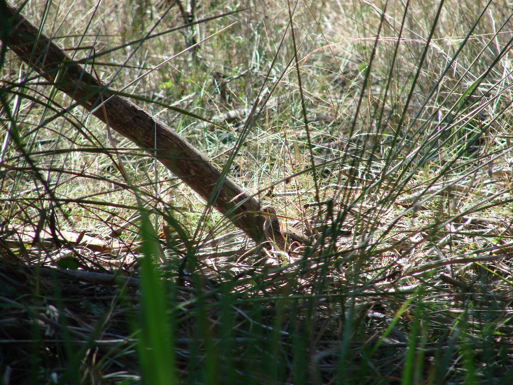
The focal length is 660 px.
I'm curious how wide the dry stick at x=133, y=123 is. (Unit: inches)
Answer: 3.3 in.
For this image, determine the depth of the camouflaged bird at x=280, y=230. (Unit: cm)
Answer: 200.5 cm.
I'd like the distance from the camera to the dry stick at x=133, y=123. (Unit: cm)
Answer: 181.0 cm.
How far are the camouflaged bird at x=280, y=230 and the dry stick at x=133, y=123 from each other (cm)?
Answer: 54.5 cm.
